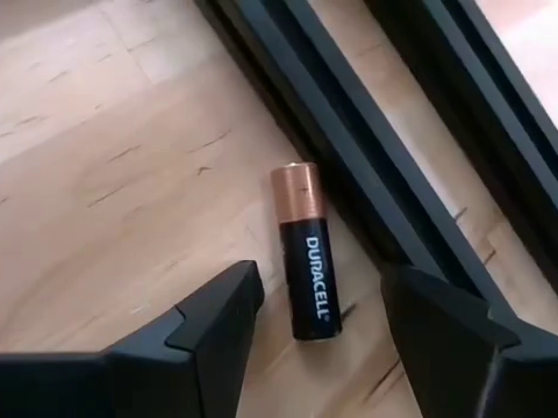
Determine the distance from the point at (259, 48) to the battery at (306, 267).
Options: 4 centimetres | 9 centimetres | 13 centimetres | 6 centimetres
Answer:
6 centimetres
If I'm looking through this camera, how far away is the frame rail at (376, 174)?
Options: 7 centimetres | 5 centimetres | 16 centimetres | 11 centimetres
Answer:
11 centimetres
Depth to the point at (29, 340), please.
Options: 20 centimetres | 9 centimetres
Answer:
9 centimetres
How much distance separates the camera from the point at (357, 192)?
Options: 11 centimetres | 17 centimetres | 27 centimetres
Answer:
11 centimetres
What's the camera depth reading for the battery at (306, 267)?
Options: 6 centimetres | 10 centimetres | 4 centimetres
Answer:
10 centimetres
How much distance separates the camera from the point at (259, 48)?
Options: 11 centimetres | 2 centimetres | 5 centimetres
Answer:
11 centimetres
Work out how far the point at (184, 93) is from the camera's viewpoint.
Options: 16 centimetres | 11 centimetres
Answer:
11 centimetres
